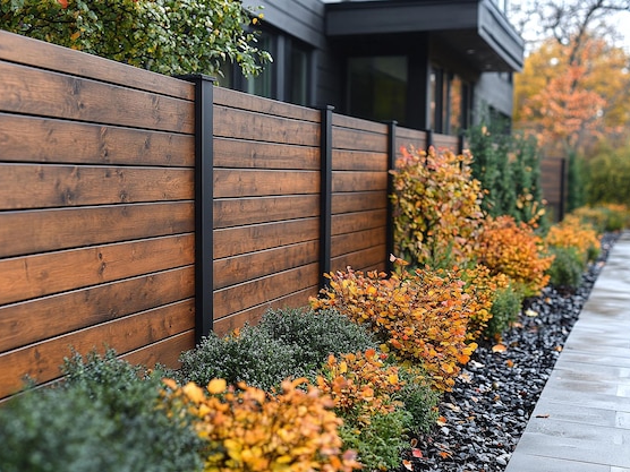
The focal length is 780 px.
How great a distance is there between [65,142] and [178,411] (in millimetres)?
1252

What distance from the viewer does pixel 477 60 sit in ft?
45.8

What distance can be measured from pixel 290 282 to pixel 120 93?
2.29 m

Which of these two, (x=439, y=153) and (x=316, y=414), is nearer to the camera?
(x=316, y=414)

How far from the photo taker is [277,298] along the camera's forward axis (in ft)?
17.2

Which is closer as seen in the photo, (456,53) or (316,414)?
(316,414)

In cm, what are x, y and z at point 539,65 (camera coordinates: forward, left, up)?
(3108, -889, 677)

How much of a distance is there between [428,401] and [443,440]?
24 cm

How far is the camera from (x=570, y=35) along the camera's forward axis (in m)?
29.8

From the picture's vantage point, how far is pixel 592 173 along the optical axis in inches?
856

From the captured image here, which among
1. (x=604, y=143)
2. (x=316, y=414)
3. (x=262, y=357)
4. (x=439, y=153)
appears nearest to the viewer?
(x=316, y=414)

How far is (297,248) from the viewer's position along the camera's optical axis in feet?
18.2

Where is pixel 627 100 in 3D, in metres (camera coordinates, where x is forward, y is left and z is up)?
(32.17, -12.77, 5.56)

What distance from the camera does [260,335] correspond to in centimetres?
393

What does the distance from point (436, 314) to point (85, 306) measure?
7.93 feet

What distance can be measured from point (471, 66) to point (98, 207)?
12244 mm

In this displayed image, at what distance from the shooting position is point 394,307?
4.97 metres

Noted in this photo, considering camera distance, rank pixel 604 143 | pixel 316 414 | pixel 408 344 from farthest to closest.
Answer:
pixel 604 143, pixel 408 344, pixel 316 414

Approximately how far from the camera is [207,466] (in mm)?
2595

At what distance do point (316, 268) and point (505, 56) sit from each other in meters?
8.74

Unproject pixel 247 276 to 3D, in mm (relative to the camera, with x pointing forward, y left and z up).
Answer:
(4801, 413, -250)

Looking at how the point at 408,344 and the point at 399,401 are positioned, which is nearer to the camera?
the point at 399,401

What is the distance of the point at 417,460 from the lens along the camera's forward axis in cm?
390
